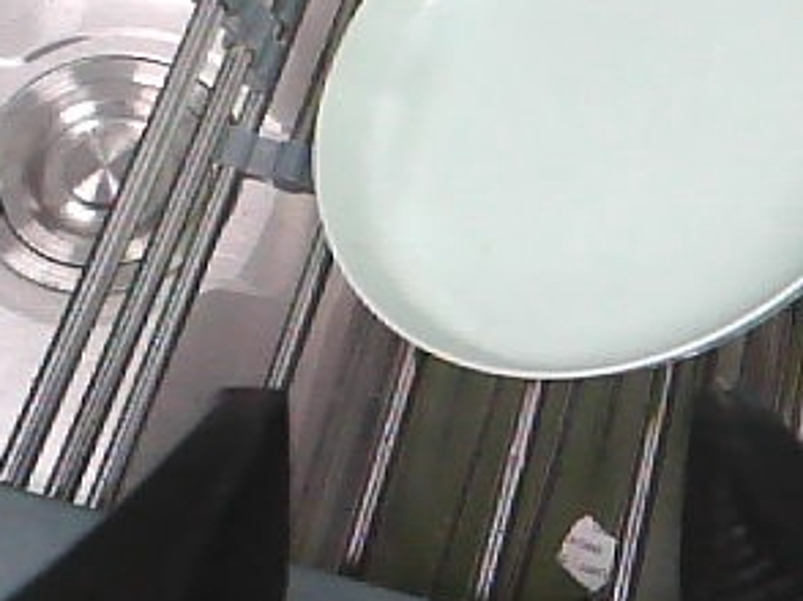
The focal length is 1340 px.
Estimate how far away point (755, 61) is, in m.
0.361
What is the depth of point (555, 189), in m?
0.367
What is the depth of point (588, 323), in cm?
34.0
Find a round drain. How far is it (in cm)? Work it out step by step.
Position in the image: (55, 151)
Endpoints: (3, 259), (104, 57)
Size in pixels = sqrt((104 - 3)**2 + (259 - 57)**2) = 226 px
Real size ~ 9.5 cm
Distance from the camera = focal length * real size / size in pixels = 1340 * 9.5 / 226 = 56.3 cm
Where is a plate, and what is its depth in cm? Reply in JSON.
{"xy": [635, 83], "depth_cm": 37.6}
